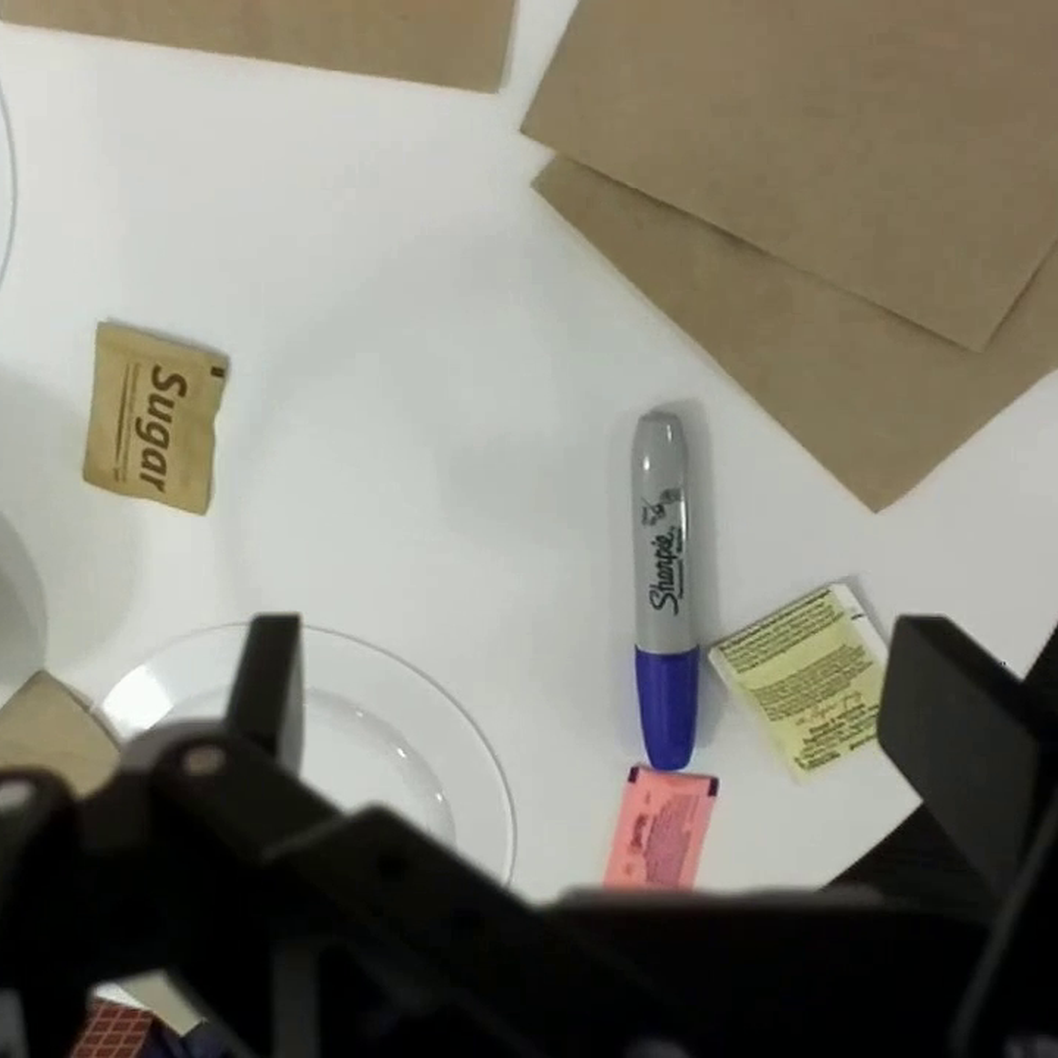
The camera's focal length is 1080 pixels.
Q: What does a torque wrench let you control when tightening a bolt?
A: The amount of torque applied
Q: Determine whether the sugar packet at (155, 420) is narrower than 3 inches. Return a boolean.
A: true
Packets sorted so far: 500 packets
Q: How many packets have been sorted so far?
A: 500 packets
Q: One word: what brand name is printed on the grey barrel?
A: Sharpie
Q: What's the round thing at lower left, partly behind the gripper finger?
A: It's a clear or white plate with a raised rim.
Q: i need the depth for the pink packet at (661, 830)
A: about 17.1 inches
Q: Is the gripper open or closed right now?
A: The gripper is open, with its fingers spread wide apart.
